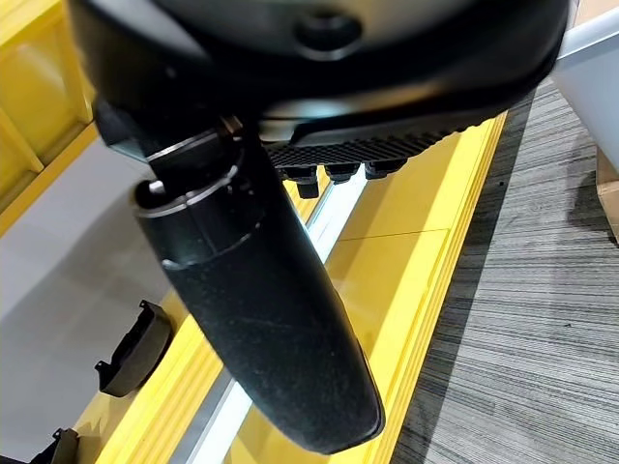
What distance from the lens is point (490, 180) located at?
3.080ft

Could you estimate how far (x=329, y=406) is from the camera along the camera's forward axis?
3.50 inches

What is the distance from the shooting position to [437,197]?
29.83 inches

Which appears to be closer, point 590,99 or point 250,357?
point 250,357

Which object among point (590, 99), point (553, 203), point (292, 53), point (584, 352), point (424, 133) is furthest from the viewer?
point (553, 203)

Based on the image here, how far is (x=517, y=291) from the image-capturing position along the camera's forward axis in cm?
67.5

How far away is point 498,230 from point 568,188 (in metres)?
0.181

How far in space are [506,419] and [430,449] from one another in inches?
6.61

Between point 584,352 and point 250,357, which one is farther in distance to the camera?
point 584,352

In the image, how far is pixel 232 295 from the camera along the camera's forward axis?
67mm

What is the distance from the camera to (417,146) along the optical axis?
7.6cm

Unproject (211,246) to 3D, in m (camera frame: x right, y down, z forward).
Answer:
(-0.020, 0.001, 0.061)

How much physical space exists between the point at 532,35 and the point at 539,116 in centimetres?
121.3

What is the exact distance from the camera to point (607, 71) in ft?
1.133

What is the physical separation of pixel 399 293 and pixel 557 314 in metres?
0.310

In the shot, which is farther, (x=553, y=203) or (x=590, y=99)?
(x=553, y=203)

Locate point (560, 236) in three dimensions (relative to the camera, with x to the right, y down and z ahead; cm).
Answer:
(59.4, -0.8, 68.0)

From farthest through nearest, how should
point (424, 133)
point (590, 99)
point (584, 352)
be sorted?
1. point (584, 352)
2. point (590, 99)
3. point (424, 133)

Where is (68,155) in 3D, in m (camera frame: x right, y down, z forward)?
(-0.412, -0.146, 0.505)

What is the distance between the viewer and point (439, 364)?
707 millimetres

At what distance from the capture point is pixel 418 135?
2.67 inches

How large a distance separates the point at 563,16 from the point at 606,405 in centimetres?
68.3

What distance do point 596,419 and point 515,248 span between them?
392 millimetres
